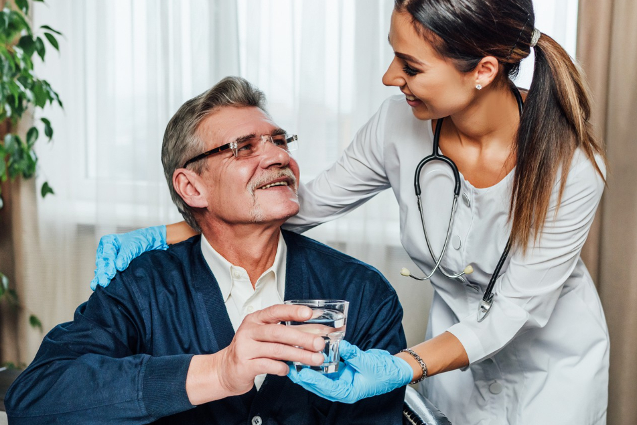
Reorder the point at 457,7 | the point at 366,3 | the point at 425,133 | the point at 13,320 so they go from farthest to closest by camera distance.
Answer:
the point at 13,320 > the point at 366,3 > the point at 425,133 > the point at 457,7

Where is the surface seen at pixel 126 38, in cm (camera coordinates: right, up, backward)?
(-75, 68, -288)

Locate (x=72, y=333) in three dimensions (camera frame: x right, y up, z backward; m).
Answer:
(-0.47, -0.23, -1.37)

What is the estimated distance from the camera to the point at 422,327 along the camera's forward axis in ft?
8.12

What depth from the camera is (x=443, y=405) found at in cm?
176

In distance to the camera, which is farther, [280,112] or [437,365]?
[280,112]

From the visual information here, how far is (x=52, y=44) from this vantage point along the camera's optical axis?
2.67 meters

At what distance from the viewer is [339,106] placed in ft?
8.32

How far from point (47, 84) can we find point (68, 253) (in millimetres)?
714

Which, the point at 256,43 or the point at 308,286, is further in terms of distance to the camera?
the point at 256,43

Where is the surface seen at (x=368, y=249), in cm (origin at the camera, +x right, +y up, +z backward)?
(18, -13, -251)

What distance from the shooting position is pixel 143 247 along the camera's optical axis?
5.33 feet

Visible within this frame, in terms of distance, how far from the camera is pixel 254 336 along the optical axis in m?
1.18

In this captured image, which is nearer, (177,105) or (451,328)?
(451,328)

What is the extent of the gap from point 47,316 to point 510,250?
227 cm

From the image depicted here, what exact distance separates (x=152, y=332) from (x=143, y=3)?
1.77 metres

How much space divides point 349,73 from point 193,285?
1.27 metres

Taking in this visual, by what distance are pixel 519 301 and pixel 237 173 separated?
65 centimetres

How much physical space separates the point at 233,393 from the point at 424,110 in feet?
2.22

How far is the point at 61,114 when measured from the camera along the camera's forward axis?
303cm

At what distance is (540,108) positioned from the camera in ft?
4.73

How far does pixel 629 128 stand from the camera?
6.85ft

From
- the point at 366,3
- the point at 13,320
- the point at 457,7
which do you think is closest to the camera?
the point at 457,7
